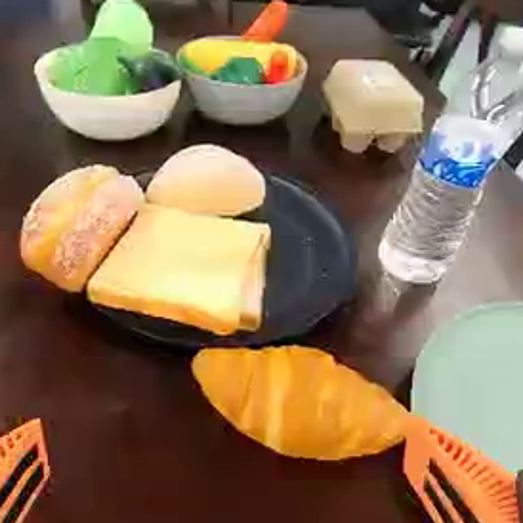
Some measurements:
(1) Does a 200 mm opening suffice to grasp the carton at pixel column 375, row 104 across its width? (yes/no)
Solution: Yes.
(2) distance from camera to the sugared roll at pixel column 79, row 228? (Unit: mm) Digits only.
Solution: 321
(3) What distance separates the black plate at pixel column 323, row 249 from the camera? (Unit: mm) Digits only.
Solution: 417
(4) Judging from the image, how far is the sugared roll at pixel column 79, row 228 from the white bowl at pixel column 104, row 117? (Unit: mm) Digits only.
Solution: 226
